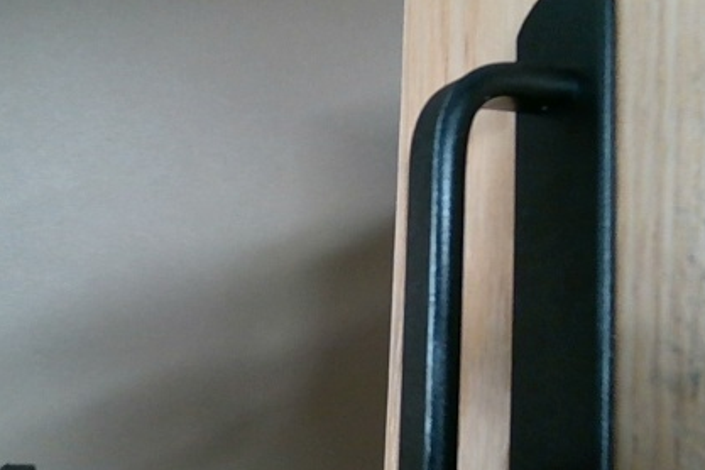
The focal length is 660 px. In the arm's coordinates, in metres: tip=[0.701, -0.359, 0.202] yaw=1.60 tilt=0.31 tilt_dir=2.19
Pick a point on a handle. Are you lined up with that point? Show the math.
Handle: at (433, 362)
Going straight down, the gripper lands at: (150, 332)
Gap right in the image ~ 0.032 m
Gap up in the image ~ 0.028 m (as if seen from straight overhead; perspective puts the point's pixel below the landing spot)
Image right, in the arm's axes = (cos(yaw), sin(yaw)) = (cos(1.60), sin(1.60)) = (-0.029, 1.000)
Image up, in the arm's axes = (-sin(yaw), cos(yaw)) = (-1.000, -0.029)
Move = gap right * image right + gap up * image up = 0.032 * (-0.029, 1.000) + 0.028 * (-1.000, -0.029) = (-0.029, 0.031) m
Target = tip + move = (0.701, -0.359) + (-0.029, 0.031) = (0.672, -0.328) m
Distance to move = sqrt((-0.029)**2 + 0.031**2) = 0.042 m
Lined up (within 0.02 m)? 0.042 >= 0.02, so no
